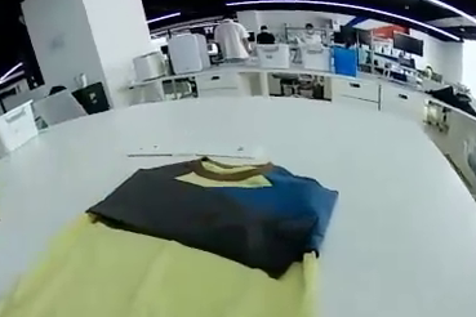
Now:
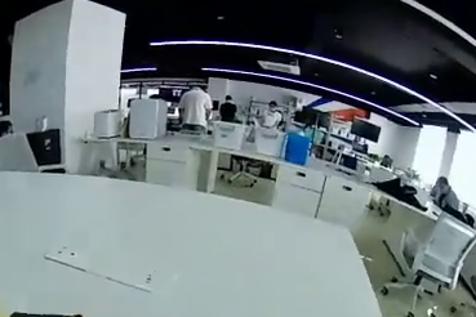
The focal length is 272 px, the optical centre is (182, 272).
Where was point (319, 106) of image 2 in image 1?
[356, 25]
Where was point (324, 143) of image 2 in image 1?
[370, 62]
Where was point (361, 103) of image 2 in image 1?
[398, 19]
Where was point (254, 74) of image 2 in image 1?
[282, 1]
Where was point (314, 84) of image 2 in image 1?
[345, 4]
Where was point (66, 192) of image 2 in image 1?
[129, 116]
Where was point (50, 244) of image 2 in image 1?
[128, 148]
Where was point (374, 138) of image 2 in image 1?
[419, 52]
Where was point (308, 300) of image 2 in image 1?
[395, 162]
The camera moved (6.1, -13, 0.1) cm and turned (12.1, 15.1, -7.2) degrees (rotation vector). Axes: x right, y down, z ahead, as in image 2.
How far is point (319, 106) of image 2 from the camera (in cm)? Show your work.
In image 1: (356, 25)
Lens distortion: too large to triangulate
Estimated depth: about 517.2 cm
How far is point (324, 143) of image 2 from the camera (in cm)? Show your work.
In image 1: (370, 62)
Lens distortion: too large to triangulate
Estimated depth: about 510.1 cm
